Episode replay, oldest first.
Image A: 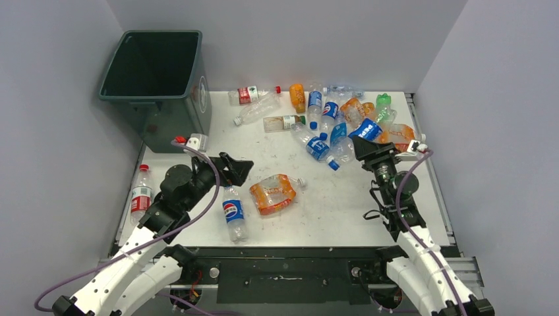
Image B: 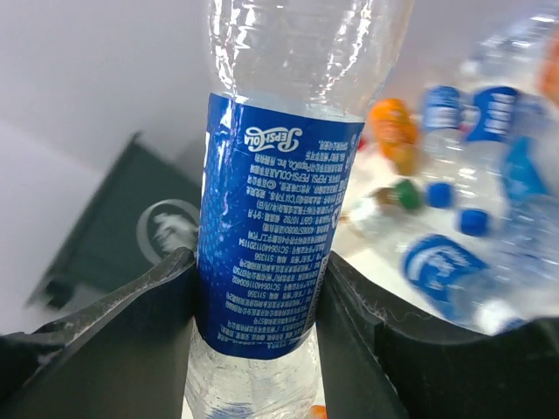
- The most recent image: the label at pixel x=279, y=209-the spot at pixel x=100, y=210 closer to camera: the label at pixel x=279, y=209
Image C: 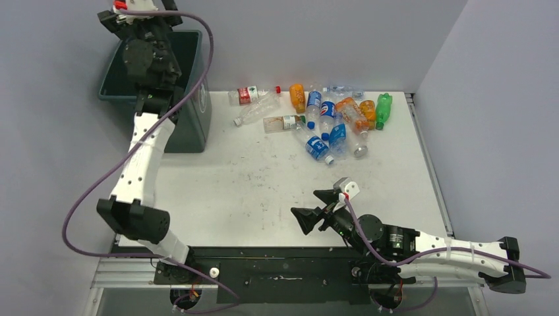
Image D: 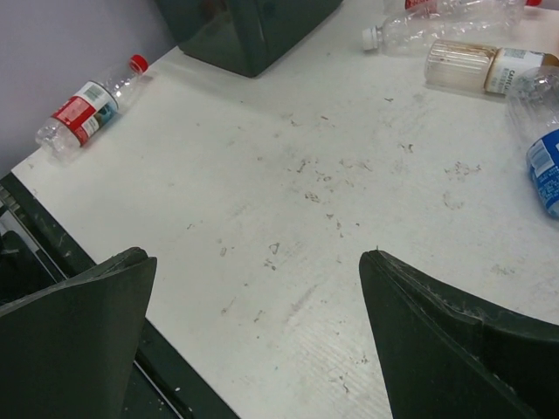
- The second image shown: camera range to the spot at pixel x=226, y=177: 10.0 cm
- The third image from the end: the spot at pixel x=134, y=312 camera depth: 8.3 cm
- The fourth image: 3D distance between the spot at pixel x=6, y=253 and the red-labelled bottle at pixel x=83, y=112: 26.9 cm
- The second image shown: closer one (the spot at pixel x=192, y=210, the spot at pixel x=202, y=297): the spot at pixel x=202, y=297
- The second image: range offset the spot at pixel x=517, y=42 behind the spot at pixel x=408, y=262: 8.7 cm
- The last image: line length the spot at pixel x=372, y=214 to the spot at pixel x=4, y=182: 58.9 cm
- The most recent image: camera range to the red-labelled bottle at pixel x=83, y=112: 57.6 cm
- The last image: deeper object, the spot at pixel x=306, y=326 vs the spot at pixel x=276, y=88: the spot at pixel x=276, y=88
